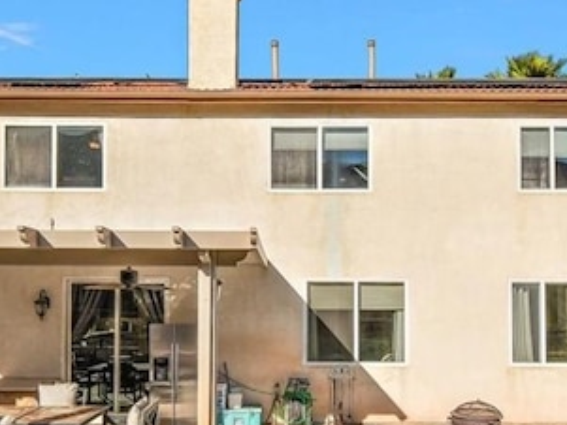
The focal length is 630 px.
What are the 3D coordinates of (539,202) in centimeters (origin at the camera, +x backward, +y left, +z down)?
(-1180, -475, -18)

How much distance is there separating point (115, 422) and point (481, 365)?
21.2 ft

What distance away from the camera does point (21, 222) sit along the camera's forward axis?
11624 millimetres

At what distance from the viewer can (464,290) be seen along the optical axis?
37.8ft

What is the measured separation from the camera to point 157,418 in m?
9.66

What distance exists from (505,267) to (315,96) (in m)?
4.69

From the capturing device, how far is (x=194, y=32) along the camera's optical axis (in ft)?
41.2

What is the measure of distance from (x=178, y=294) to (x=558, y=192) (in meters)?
7.37

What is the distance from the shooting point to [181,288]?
11943 millimetres

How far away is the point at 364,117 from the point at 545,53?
15.4 meters

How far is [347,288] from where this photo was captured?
1157 centimetres

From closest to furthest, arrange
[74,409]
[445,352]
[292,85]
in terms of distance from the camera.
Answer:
[74,409], [445,352], [292,85]

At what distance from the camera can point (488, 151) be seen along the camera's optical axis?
1189 cm

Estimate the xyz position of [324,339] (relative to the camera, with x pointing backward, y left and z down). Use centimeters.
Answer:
(-1146, -76, 234)

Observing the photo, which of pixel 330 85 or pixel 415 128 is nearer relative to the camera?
pixel 415 128

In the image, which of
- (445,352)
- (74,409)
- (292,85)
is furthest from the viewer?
(292,85)

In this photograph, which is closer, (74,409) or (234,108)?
(74,409)

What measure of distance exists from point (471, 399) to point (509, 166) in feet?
14.3

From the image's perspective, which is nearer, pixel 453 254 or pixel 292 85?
pixel 453 254

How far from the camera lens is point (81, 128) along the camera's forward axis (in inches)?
470

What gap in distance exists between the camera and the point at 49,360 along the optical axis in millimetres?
11607

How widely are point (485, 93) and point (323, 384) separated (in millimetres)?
6144

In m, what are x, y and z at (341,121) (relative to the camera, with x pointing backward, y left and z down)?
(-11.97, -1.08, -1.68)
